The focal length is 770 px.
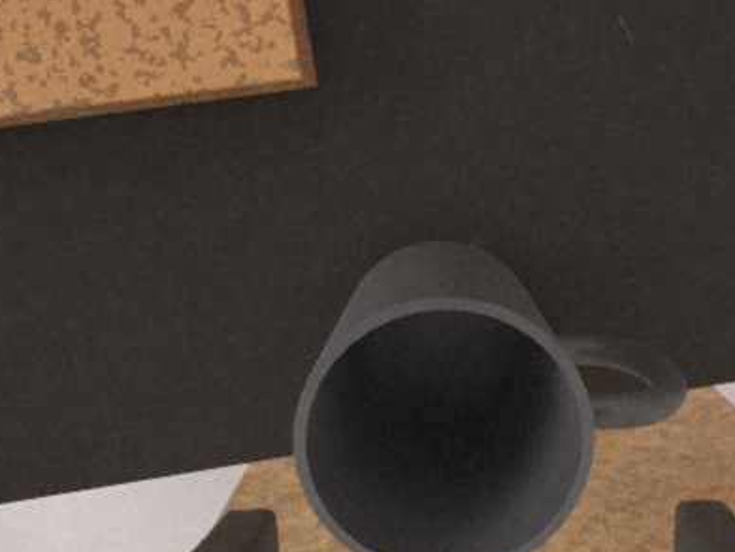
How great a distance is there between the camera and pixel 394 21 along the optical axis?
276 mm

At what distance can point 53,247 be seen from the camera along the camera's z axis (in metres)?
0.30

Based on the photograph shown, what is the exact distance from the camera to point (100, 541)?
3.850ft

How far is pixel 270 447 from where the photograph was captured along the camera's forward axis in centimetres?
30.5

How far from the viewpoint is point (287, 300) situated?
295 mm

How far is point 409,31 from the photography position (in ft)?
0.90

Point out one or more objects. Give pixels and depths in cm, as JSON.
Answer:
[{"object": "mug", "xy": [458, 415], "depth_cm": 29.3}]

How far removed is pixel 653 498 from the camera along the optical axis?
74.7 centimetres
